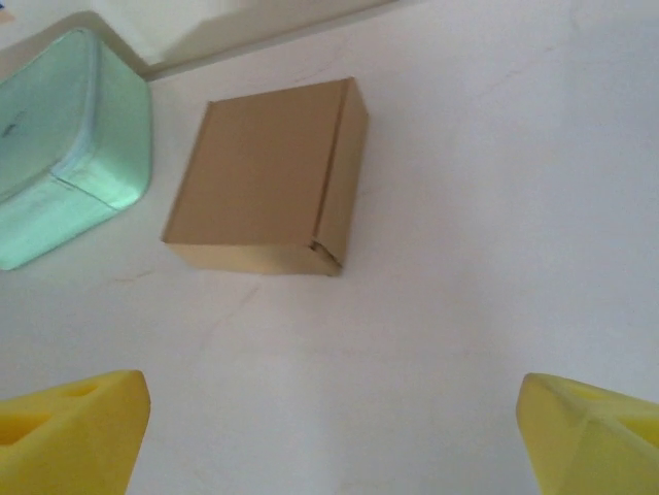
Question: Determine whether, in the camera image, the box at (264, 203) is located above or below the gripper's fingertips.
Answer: Above.

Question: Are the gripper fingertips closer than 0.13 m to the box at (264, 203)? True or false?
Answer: False.

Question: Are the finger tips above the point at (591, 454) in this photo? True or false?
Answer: True.

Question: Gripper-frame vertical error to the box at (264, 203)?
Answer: Down by 0.040 m.

